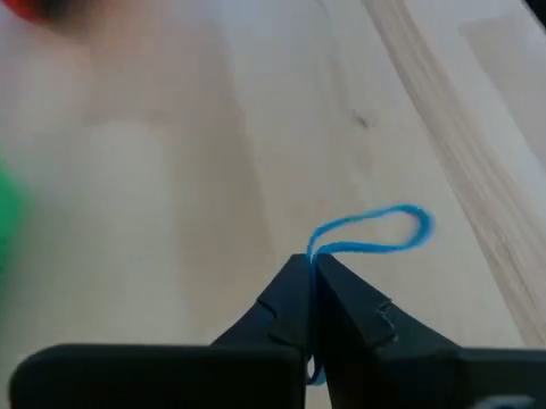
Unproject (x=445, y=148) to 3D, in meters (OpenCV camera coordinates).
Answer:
(0.090, -0.029, 0.191)

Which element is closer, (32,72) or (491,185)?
(491,185)

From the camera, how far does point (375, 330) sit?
63mm

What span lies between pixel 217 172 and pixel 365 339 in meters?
0.152

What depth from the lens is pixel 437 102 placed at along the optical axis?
0.203 metres

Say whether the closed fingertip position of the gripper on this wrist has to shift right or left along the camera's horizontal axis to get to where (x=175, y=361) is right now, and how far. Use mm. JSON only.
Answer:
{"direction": "left", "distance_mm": 20}

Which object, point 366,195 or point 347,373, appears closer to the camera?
point 347,373

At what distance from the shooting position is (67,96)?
0.772ft

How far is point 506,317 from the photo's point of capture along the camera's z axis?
155mm

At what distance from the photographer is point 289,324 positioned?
64 mm

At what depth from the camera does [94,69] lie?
242 millimetres

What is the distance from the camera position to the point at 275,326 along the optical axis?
64 millimetres

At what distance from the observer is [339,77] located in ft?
0.712

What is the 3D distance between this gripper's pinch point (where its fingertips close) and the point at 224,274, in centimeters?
7.7

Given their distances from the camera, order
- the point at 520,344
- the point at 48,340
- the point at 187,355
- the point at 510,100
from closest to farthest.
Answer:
the point at 187,355 → the point at 520,344 → the point at 48,340 → the point at 510,100

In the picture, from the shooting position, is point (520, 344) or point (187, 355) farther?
point (520, 344)

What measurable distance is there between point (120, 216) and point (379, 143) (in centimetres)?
14.3

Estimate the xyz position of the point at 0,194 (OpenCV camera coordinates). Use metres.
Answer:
(-0.138, -0.005, 0.186)

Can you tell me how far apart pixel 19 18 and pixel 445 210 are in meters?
0.320

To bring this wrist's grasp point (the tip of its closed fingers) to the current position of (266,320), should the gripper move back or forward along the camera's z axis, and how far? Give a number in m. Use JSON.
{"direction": "back", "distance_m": 0.044}

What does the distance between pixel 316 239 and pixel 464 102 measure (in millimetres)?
113

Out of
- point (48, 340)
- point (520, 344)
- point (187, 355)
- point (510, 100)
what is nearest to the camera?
point (187, 355)

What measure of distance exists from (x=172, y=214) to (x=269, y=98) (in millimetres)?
87

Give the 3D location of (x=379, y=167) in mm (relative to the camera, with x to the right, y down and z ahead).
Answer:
(55, -19, 190)

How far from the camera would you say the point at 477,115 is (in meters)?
0.197

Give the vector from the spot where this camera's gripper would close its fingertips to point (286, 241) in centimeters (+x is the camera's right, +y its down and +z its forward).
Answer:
(-0.4, -0.2, 7.1)

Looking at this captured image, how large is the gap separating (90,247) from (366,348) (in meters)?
0.171
